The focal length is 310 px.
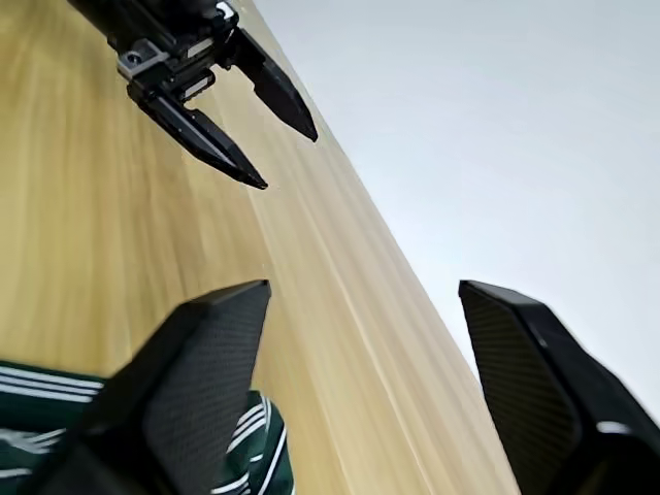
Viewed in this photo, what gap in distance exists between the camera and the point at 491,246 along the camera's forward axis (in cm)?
58.2

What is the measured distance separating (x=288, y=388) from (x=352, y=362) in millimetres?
98

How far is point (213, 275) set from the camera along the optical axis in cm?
25.9

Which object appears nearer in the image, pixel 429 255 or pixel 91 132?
pixel 91 132

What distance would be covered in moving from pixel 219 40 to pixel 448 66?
1.766 ft

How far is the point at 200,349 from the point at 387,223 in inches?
24.96

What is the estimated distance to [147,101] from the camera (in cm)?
17.9

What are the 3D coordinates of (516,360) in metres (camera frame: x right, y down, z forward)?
(0.039, 0.021, 0.068)

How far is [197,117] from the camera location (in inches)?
7.40

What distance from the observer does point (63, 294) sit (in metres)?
0.18

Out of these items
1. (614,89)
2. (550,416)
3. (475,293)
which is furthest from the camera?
(614,89)

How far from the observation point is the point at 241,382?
0.08 m

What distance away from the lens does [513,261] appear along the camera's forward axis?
56.5 centimetres

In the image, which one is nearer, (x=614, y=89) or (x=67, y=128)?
(x=67, y=128)

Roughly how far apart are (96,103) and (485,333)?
338mm

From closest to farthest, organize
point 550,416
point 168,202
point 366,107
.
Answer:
1. point 550,416
2. point 168,202
3. point 366,107

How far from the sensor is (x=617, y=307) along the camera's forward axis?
0.50m

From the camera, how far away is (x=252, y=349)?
9.0 cm

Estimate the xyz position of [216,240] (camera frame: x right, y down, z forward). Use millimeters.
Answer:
(-107, -20, 282)

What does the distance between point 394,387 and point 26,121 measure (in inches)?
15.85

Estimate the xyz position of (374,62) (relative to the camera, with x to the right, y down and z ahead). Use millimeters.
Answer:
(85, -423, 660)

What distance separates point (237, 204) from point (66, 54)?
0.19 m

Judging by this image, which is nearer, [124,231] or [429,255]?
[124,231]
